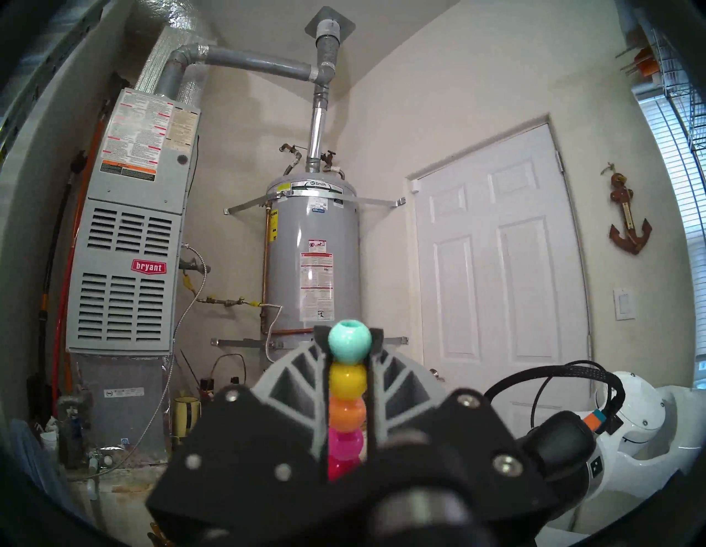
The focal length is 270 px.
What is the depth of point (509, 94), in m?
1.203
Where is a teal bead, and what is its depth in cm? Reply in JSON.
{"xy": [349, 337], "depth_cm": 10.6}
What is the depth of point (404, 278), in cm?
160.1
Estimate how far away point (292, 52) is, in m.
1.920
